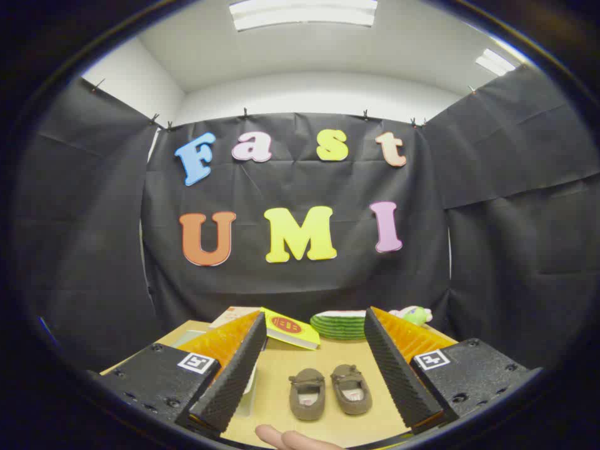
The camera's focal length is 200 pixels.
Prompt: distance from the yellow book at pixel (290, 329) to point (284, 109)? A rough figure will do.
Response: I get 157 cm.

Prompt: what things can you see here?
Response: there's a pair of small brown shoes, a yellow book or box with a red oval, a green striped soft-looking thing, a wooden table, colorful letters on black cloth, ceiling lights, part of a hand and the gripper's jaws.

Prompt: Given the point at pixel (416, 314) and point (284, 109), return the one closer to the camera.
Response: It looks like the point at pixel (416, 314) is nearer.

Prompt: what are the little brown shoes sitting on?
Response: they're sitting on the light wooden table, between the gripper's two jaws.

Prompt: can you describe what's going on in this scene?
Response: a gripper with two black and orange jaws is reaching over a light wooden table that has a pair of small brown shoes and a few other things on it. black cloth hangs around the table, with big colorful letters stuck to the back. part of someone's hand pokes in at the bottom.

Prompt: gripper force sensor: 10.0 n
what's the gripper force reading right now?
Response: 10.0 n

